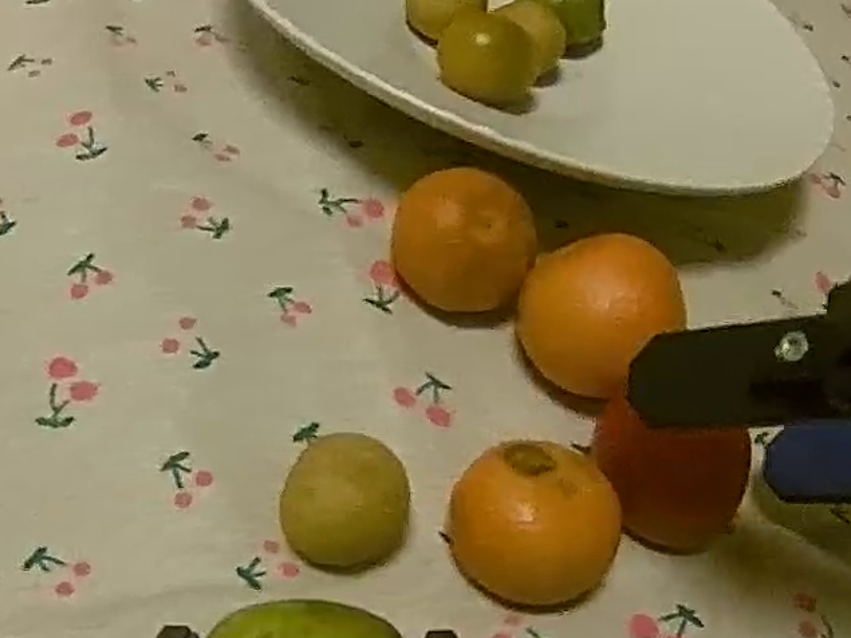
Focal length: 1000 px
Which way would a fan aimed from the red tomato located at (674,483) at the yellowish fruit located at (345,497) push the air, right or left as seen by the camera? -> Left
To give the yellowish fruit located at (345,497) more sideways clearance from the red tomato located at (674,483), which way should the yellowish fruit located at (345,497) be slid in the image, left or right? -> Left
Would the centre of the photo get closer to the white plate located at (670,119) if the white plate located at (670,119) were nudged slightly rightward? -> No
